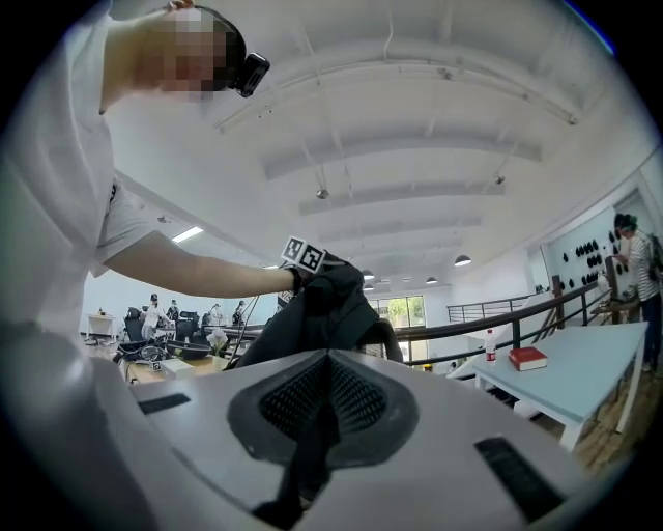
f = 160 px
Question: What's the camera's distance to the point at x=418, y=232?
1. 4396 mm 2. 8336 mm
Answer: 1

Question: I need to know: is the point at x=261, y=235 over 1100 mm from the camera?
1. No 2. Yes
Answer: 2

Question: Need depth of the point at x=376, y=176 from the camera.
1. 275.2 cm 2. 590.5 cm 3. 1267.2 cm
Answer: 1

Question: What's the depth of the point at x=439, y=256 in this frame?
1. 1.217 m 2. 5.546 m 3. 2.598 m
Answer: 2

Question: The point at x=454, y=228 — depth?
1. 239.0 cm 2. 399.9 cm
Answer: 2

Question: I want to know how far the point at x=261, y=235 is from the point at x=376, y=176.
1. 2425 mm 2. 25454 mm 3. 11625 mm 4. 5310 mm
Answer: 1

